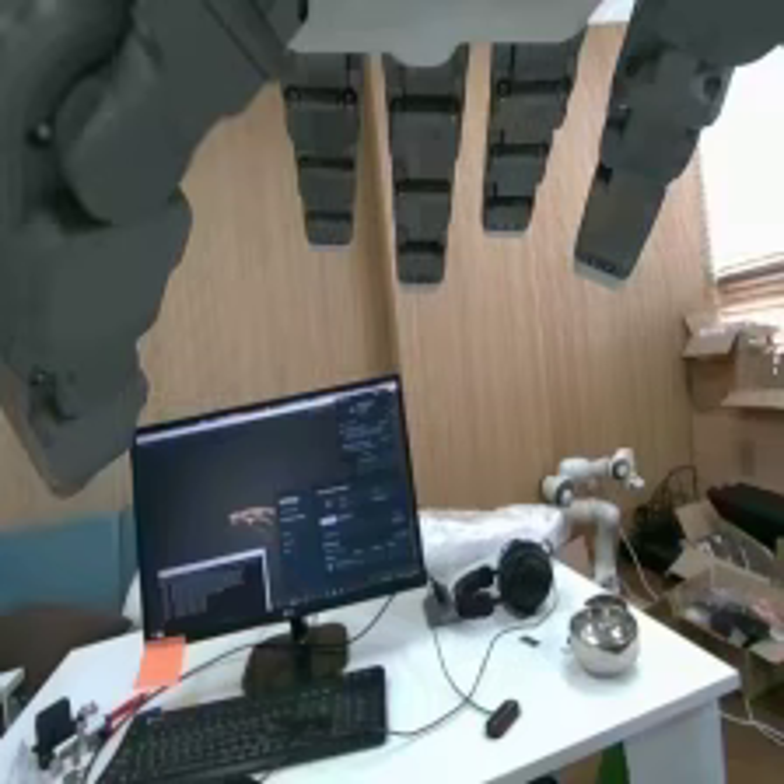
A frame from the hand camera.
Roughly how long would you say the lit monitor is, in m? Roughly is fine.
around 0.53 metres

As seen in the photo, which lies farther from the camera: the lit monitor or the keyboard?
The lit monitor is further.

